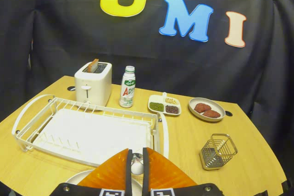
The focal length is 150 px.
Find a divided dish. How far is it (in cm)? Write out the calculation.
Pixel: (164, 104)
Endpoints: (149, 99), (181, 107)
Size in the image = √((181 − 149)² + (107 − 99)²) = 33 px
Actual size ≈ 16.2 cm
Distance from the camera = focal length × actual size / size in the image = 150 × 16.2 / 33 = 73.6 cm
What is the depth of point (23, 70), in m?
0.793
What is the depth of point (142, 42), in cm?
87.1
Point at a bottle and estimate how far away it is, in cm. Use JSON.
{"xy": [127, 86], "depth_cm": 58.0}
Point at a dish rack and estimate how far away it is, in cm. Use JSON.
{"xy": [90, 129], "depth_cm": 47.0}
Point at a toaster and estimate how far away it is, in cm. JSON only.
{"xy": [92, 83], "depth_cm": 51.7}
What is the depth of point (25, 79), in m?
0.841
